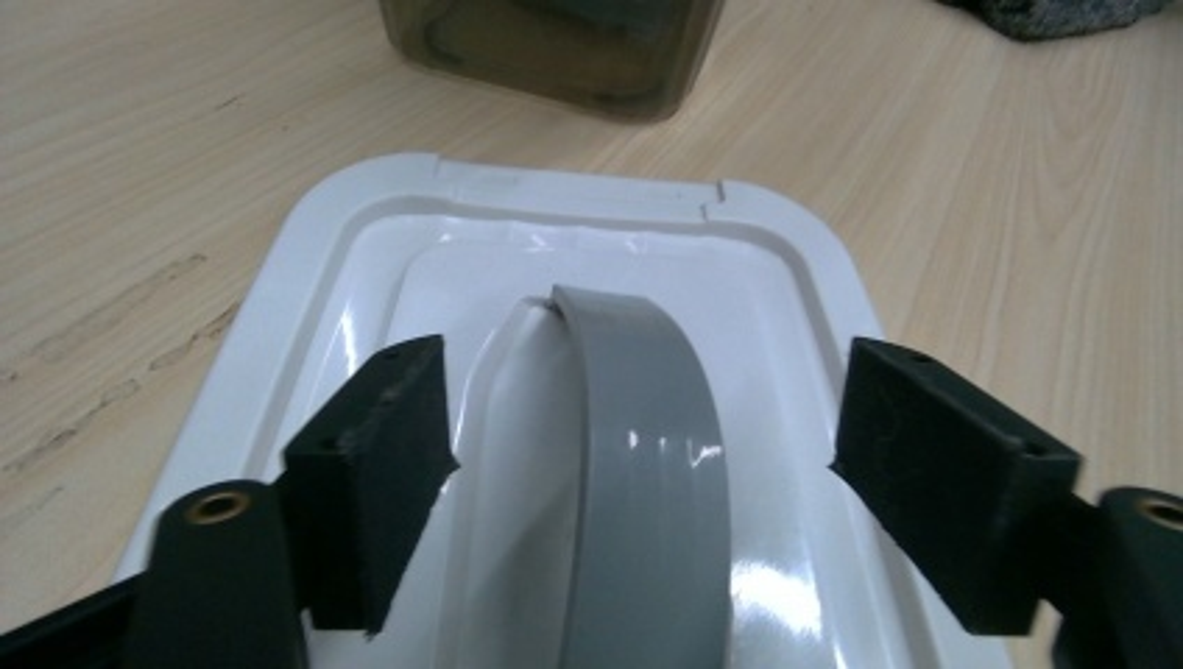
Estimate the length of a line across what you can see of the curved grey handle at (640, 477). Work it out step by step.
Real size ≈ 2.4 cm
Opposite edges: (585, 479), (728, 475)
Size in the image = sqrt((728 - 585)^2 + (479 - 475)^2) = 143 px
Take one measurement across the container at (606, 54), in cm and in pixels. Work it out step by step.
Real size ≈ 11.2 cm
Opposite edges: (414, 59), (701, 59)
Size in the image = 701 - 414 = 287 px
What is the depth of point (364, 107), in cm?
22.4
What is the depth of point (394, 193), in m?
0.186
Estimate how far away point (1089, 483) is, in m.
0.160
